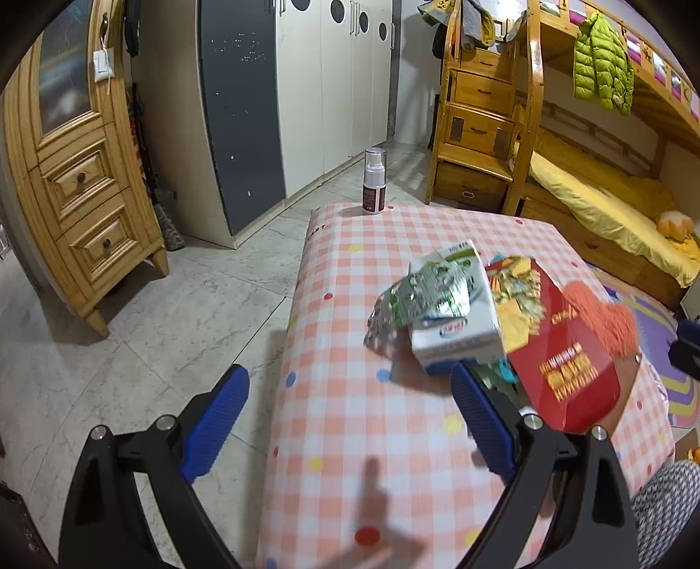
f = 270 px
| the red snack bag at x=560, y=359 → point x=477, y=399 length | 132 millimeters |
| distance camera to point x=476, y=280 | 186 millimeters |
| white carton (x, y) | x=455, y=324 |
